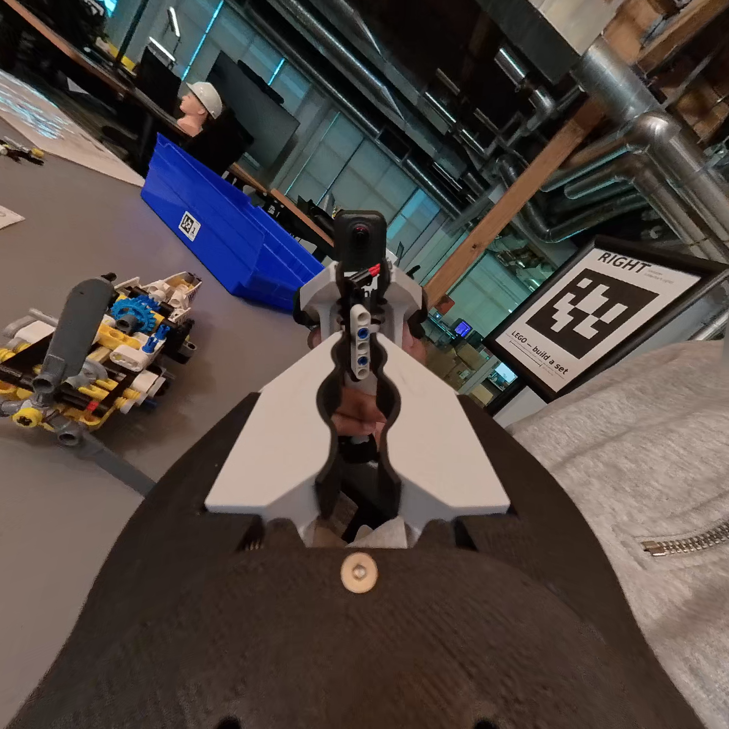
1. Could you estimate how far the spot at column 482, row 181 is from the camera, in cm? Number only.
470.5
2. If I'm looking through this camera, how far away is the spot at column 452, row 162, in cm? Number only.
468.1
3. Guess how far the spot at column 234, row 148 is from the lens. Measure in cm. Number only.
214.8
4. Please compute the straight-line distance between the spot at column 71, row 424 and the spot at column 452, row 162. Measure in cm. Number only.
570.6
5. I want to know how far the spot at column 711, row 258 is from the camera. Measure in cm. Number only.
216.7
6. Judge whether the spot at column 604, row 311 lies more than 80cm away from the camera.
Nope.
